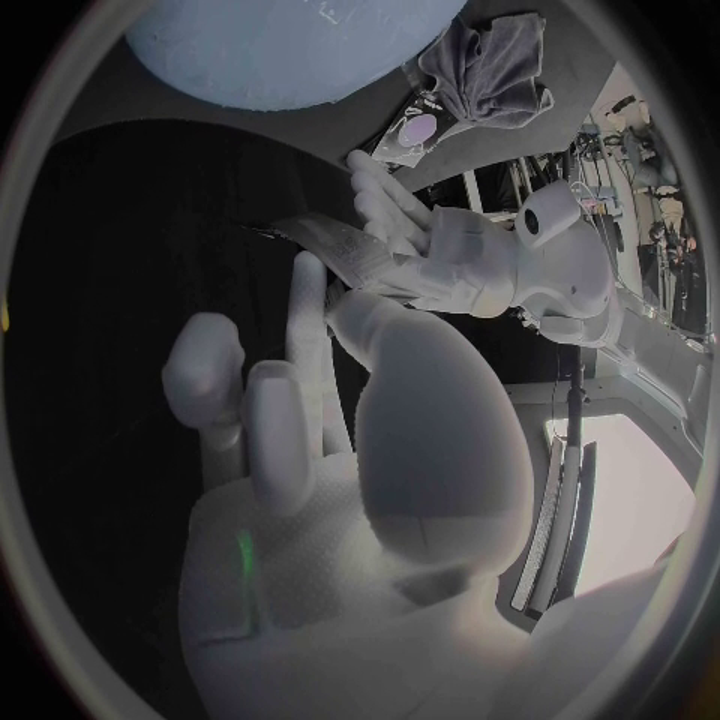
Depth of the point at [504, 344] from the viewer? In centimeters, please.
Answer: approx. 235.8 cm
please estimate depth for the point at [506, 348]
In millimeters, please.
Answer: approx. 2352 mm
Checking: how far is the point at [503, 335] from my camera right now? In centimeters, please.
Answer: approx. 234.9 cm
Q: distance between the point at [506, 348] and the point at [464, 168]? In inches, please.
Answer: approx. 103.9 in
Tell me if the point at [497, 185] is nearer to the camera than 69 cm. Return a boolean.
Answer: false
